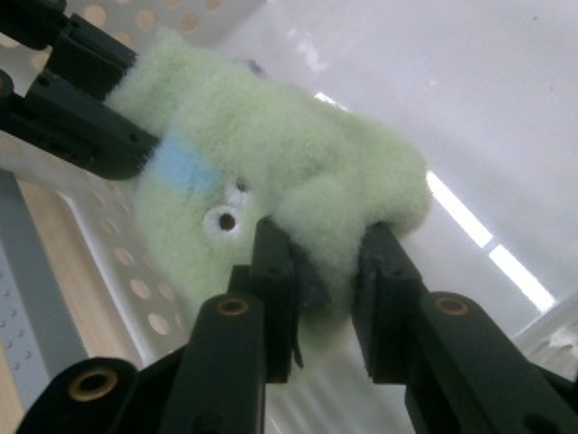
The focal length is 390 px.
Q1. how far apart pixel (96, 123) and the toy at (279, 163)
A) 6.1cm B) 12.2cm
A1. A)

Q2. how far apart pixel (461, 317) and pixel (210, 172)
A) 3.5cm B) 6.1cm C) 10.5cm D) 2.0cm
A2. B)

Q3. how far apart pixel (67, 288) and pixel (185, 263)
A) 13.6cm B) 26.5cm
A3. A)

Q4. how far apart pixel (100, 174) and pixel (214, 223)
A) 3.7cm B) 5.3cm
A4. B)

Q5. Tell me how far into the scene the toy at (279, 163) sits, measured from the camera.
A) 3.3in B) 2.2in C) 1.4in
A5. A)

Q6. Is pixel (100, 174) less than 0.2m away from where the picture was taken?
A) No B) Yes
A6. B)

